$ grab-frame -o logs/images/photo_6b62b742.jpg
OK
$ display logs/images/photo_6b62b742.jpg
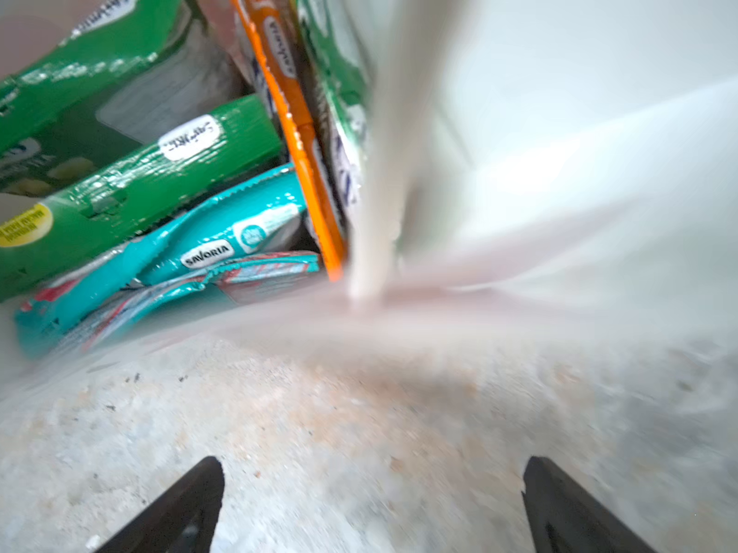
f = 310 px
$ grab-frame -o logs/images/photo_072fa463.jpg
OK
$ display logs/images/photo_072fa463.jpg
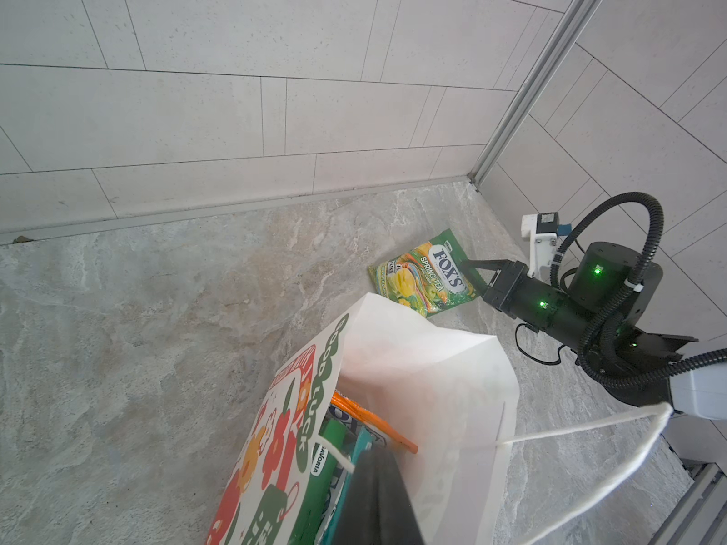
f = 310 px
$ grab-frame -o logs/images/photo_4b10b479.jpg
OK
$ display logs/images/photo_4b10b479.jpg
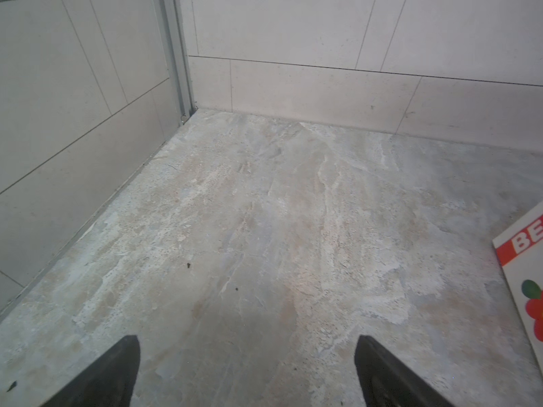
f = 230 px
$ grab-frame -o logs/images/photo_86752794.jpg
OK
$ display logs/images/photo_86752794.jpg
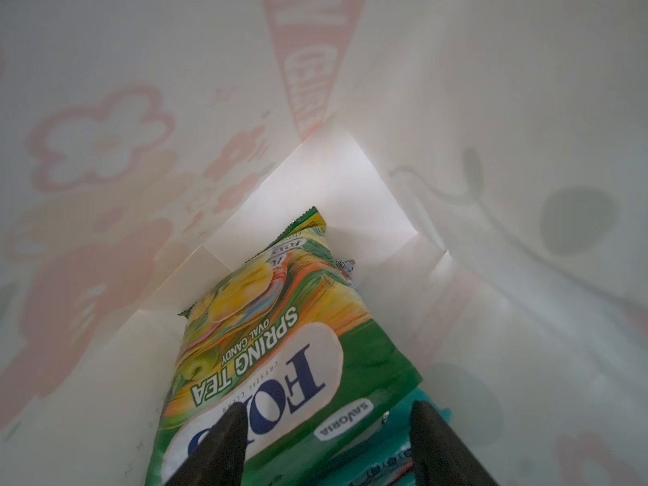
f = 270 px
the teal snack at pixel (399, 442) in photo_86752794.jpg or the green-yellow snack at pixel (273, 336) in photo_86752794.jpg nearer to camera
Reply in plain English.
the teal snack

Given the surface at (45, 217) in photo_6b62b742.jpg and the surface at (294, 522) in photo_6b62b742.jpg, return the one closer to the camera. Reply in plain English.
The closer one is the surface at (294, 522) in photo_6b62b742.jpg.

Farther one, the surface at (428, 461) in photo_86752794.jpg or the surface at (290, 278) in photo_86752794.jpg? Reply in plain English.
I think the surface at (290, 278) in photo_86752794.jpg.

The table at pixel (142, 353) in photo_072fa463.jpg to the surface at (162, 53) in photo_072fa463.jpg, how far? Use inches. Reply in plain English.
Straight line: 13.5 inches.

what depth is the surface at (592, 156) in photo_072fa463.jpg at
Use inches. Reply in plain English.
Around 23.5 inches.

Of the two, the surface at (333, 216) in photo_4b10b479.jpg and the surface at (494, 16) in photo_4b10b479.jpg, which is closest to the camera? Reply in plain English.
The surface at (333, 216) in photo_4b10b479.jpg is closest.

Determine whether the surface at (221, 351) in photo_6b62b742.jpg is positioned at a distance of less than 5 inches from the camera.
nope

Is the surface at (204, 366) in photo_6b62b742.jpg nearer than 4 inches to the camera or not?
nope

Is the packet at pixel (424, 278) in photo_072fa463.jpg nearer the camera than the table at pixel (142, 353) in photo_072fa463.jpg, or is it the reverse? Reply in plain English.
It looks like the table is nearer.

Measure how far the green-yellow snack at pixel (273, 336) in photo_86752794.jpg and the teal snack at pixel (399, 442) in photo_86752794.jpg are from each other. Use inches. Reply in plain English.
I'd say 2.8 inches.

